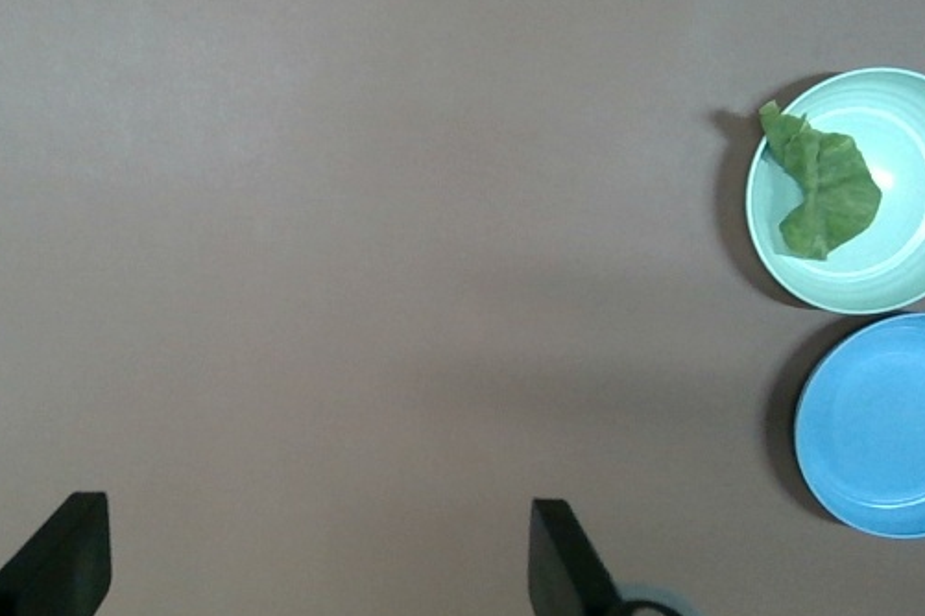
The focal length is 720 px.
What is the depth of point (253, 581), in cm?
64.1
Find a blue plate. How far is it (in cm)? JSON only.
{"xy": [877, 430], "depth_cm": 61.5}
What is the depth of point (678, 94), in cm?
58.9
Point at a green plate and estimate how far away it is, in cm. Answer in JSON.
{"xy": [909, 266], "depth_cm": 59.0}
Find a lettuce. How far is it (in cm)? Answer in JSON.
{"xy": [820, 179], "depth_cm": 57.6}
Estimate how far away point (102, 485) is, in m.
0.63
